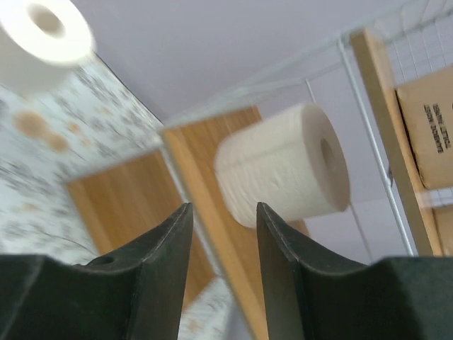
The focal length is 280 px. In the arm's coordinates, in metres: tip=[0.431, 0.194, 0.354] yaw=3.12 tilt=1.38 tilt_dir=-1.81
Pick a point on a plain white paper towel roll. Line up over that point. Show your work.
Plain white paper towel roll: pixel (284, 162)
Where the gripper would land: (33, 257)
Offset right in the picture ≈ 0.087 m
Offset up in the picture ≈ 0.062 m
Picture right, in the arm's axes = (cos(yaw), sin(yaw)) = (cos(3.12), sin(3.12)) = (-1.000, 0.022)
Picture up, in the arm's axes = (-sin(yaw), cos(yaw)) = (-0.022, -1.000)
Move = offset right × picture right + offset up × picture up = 0.087 × (-1.000, 0.022) + 0.062 × (-0.022, -1.000) = (-0.088, -0.060) m
Goal = tip + move = (0.431, 0.194) + (-0.088, -0.060) = (0.343, 0.134) m
Length of the move = √((-0.088)² + (-0.060)²) = 0.107 m
Already lined up (within 0.02 m)? 0.107 ≥ 0.02, so no
